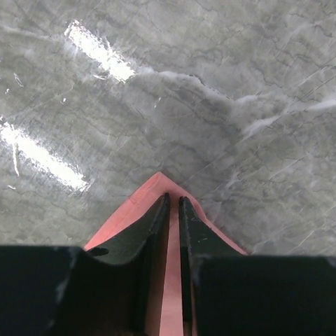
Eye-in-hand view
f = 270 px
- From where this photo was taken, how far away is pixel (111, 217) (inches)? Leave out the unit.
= 6.1
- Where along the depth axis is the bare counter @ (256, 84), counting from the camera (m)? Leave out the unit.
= 0.141
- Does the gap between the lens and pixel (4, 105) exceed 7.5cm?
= Yes.
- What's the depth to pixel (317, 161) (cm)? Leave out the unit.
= 15.3
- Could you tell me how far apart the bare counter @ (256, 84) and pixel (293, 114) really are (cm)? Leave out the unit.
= 2.7
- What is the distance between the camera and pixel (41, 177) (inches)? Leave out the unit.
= 5.8
